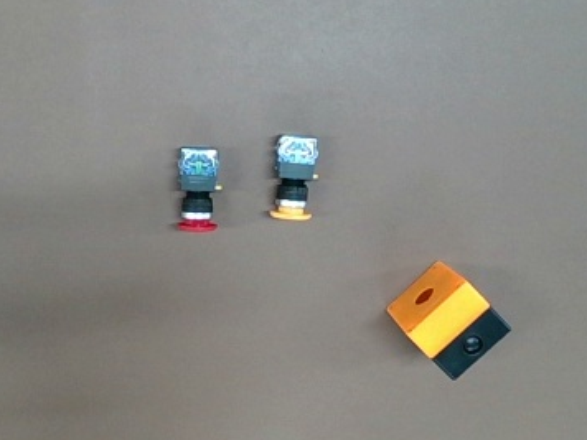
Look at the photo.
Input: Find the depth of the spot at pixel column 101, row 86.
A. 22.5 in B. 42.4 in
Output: A
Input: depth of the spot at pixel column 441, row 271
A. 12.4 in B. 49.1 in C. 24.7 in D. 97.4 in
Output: C
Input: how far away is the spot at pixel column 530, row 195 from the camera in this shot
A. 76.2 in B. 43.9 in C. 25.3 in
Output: C
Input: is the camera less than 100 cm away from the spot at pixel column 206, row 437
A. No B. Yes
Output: B
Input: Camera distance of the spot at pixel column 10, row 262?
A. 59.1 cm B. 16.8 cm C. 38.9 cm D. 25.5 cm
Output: A
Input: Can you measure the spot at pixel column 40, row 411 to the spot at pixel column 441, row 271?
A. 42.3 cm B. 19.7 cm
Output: A
